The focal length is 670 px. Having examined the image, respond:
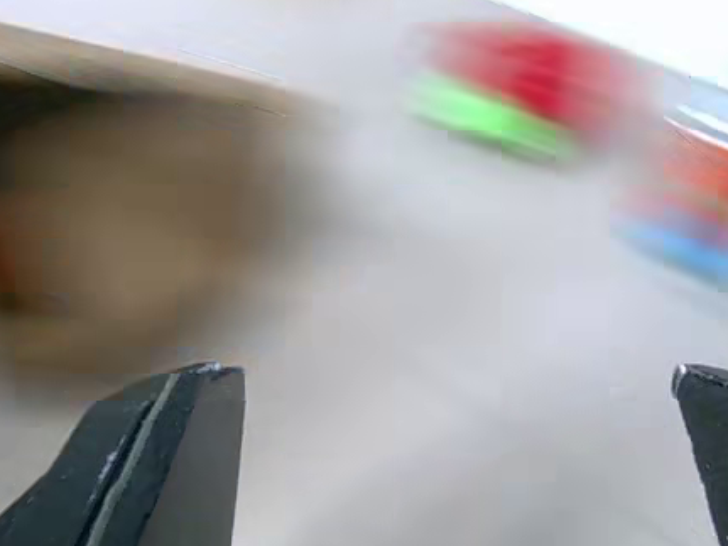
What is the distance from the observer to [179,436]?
2.75 inches

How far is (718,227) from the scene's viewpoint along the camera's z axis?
34.7cm

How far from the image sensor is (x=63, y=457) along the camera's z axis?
0.067 meters

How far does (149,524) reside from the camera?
60mm

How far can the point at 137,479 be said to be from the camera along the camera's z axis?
6.4 centimetres

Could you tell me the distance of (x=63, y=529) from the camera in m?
0.058

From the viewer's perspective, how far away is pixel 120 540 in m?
0.058

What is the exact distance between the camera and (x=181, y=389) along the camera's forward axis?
79 mm

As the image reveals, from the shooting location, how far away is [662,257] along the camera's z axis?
0.347 meters
